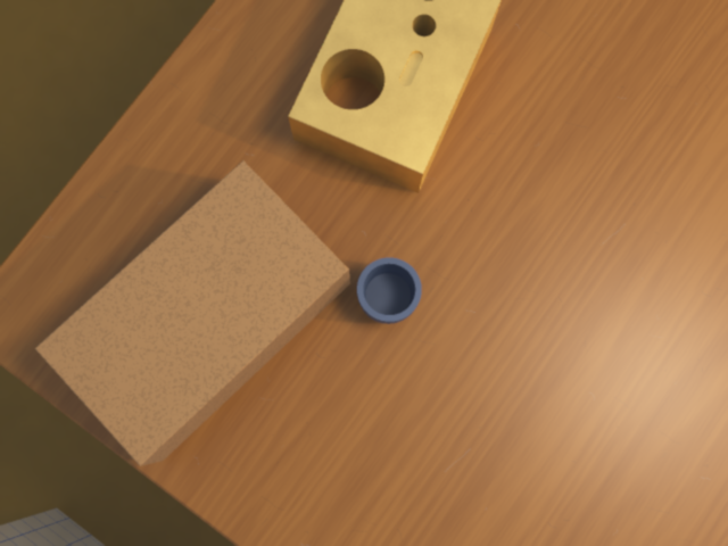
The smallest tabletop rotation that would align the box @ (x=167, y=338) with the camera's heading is 45 deg.
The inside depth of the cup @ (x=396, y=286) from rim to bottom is 3.4 cm.
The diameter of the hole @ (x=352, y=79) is 5.0 cm.
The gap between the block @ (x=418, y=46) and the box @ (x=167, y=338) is 5.0 cm.
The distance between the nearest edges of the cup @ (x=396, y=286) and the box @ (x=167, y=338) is 0.7 cm.
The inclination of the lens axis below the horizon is 81 deg.
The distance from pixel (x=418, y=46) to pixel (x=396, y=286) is 19.0 cm.
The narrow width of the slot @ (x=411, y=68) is 1.0 cm.
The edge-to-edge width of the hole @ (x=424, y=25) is 1.9 cm.
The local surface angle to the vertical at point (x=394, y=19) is 90 deg.
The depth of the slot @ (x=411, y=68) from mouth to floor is 0.4 cm.
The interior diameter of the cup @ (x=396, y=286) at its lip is 4.0 cm.
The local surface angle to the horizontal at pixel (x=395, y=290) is 0 deg.
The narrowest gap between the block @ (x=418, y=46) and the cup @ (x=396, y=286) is 6.5 cm.
